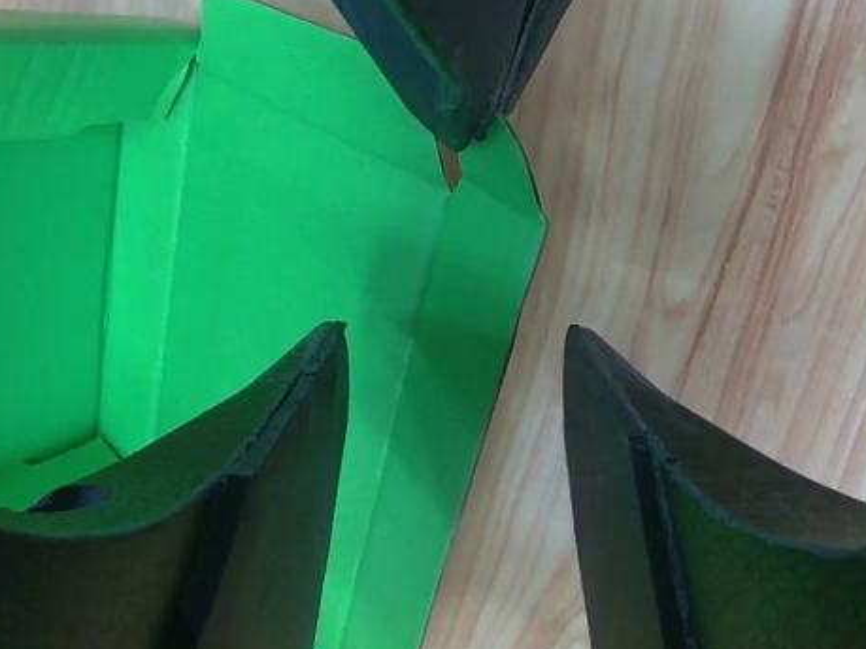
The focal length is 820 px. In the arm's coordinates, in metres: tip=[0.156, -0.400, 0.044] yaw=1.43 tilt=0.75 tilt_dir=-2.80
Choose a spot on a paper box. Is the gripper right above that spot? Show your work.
Paper box: pixel (72, 204)
Going straight down, the gripper lands at: (498, 305)
Offset right in the picture ≈ -0.104 m
Offset up in the picture ≈ 0.015 m
Picture right, in the arm's axes = (cos(yaw), sin(yaw)) = (cos(1.43), sin(1.43)) = (0.140, 0.990)
Picture up, in the arm's axes = (-sin(yaw), cos(yaw)) = (-0.990, 0.140)
Move = offset right * picture right + offset up * picture up = -0.104 * (0.140, 0.990) + 0.015 * (-0.990, 0.140) = (-0.029, -0.101) m
New position = tip + move = (0.156, -0.400) + (-0.029, -0.101) = (0.127, -0.501) m
Length of the move = sqrt((-0.029)^2 + (-0.101)^2) = 0.105 m
Lined up (within 0.02 m)? 0.105 >= 0.02, so no
